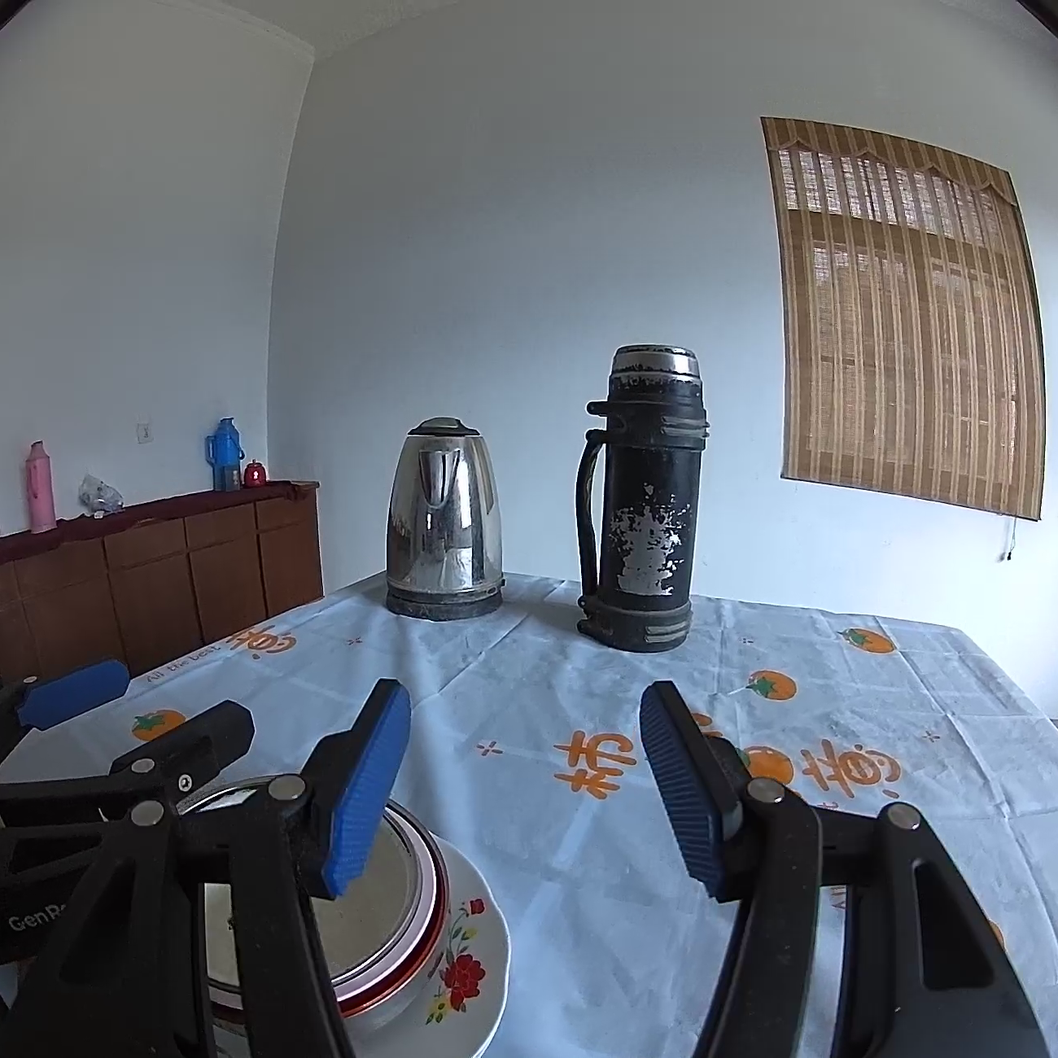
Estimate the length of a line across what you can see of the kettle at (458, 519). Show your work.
Physical size ≈ 14.8 cm
Edge pixels: (387, 519), (500, 519)
Size in the image = 500 - 387 = 113 px
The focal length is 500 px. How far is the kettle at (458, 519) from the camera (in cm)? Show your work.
Distance = focal length * physical size / size in the image = 500 * 14.8 / 113 = 65.5 cm
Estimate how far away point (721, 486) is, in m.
1.680
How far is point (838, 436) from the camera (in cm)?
149.0
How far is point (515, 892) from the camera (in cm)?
22.7
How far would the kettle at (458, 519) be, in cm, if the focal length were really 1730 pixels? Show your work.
Distance = focal length * physical size / size in the image = 1730 * 14.8 / 113 = 226.6 cm
